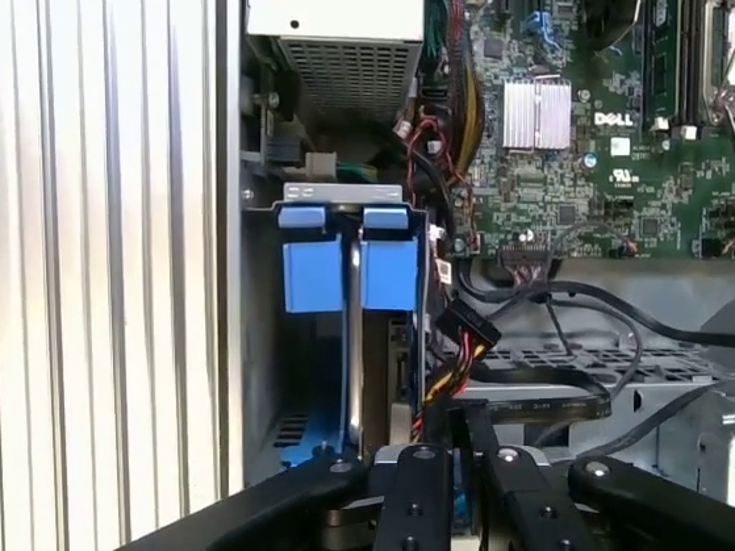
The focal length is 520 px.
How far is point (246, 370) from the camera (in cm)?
21.2
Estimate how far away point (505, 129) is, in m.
0.329
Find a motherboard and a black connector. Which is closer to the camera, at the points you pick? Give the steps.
Motherboard: at (654, 78), depth ≈ 33.4 cm
Black connector: at (458, 321), depth ≈ 20.0 cm
Depths: 20.0 < 33.4
Closer to the camera: black connector
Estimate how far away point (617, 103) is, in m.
0.343
